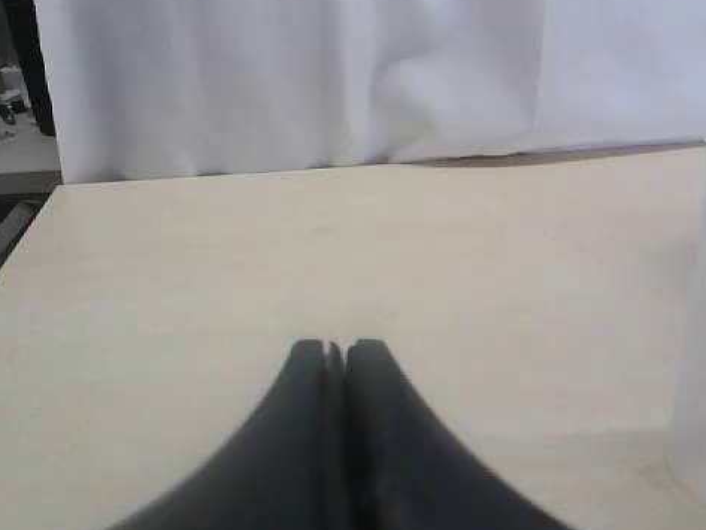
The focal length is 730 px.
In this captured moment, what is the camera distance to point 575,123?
66.5 centimetres

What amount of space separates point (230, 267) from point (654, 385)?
288 millimetres

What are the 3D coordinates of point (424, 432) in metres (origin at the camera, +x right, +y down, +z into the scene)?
(0.008, 0.020, 0.087)

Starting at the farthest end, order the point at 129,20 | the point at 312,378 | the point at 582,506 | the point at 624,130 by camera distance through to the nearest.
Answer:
the point at 624,130, the point at 129,20, the point at 582,506, the point at 312,378

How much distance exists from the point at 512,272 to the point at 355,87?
22.3 cm

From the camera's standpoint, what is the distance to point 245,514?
2.67 inches

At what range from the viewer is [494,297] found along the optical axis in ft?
1.587

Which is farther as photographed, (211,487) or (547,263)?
(547,263)

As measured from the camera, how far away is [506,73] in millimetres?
631

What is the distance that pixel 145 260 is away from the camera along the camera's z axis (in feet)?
1.781

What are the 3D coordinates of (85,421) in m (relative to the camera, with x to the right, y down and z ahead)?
(-0.142, 0.083, 0.398)

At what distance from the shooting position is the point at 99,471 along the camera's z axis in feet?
1.200

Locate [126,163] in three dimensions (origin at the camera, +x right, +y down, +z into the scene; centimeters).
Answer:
(-20.4, -9.1, 65.8)

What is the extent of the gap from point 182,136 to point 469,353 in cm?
34.7

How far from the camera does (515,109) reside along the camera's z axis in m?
0.648

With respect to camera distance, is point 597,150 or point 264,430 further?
point 597,150

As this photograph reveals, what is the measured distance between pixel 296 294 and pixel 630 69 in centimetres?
37.4

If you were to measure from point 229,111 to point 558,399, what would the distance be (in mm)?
384

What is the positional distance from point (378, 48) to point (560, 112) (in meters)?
0.176

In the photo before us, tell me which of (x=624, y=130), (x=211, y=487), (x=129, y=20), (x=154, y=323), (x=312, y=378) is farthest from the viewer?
(x=624, y=130)

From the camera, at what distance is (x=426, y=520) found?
6.7 centimetres

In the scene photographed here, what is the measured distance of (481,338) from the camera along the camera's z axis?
0.446m

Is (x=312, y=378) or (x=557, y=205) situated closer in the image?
(x=312, y=378)
